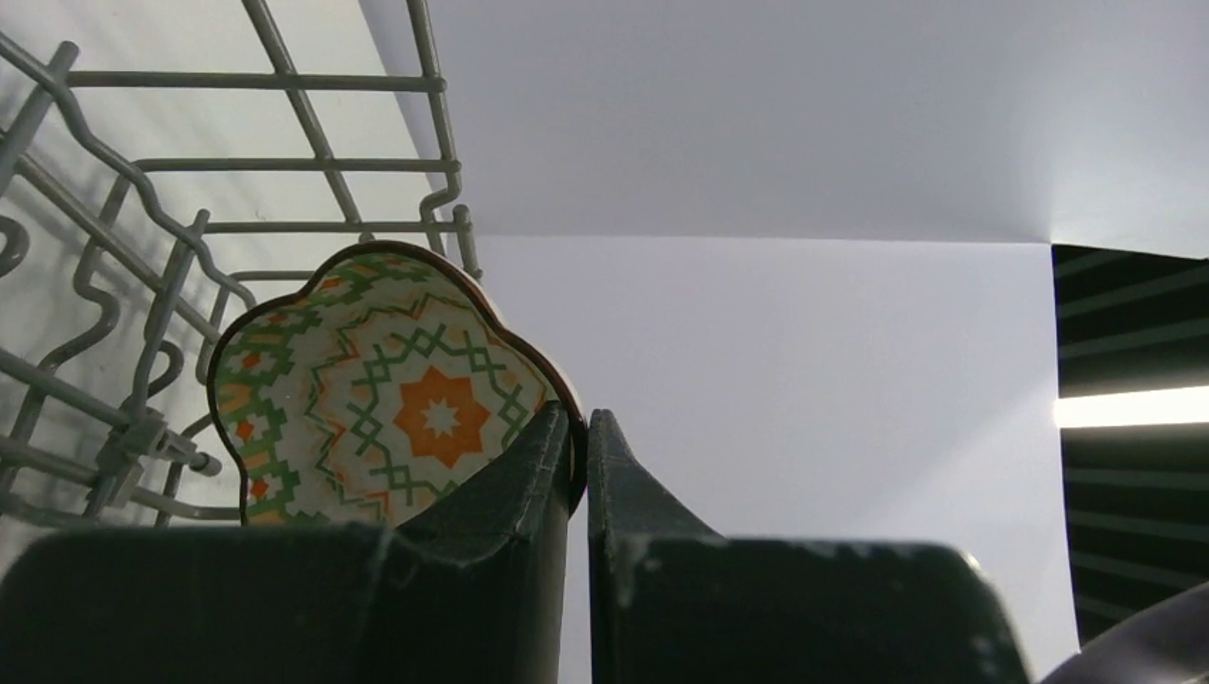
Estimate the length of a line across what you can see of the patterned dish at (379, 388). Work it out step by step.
True size ≈ 8.9 cm
Edge pixels: (210, 401), (553, 366)
Apparent size = sqrt((553 - 210)^2 + (401 - 366)^2) = 345 px
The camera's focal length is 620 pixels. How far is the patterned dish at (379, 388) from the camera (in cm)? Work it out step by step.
Depth = focal length * true size / apparent size = 620 * 8.9 / 345 = 16.0 cm
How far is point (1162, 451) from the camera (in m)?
2.189
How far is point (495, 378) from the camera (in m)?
0.170
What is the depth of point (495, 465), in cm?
10.2
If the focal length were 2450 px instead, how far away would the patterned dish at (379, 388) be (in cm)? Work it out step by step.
Depth = focal length * true size / apparent size = 2450 * 8.9 / 345 = 63.2 cm
